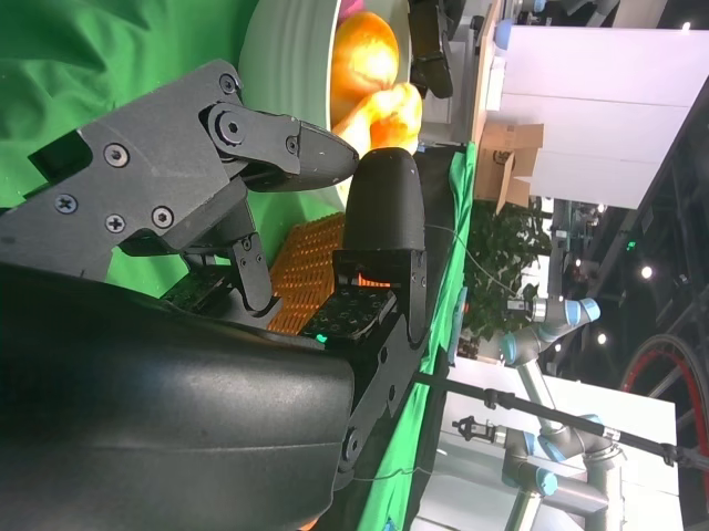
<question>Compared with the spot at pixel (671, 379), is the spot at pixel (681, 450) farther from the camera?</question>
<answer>No</answer>
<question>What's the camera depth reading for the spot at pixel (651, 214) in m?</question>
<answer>4.98 m</answer>
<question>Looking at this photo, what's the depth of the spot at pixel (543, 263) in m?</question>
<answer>4.71 m</answer>
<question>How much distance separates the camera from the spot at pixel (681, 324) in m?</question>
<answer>4.38 m</answer>
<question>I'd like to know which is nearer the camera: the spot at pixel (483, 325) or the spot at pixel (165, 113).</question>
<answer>The spot at pixel (165, 113)</answer>
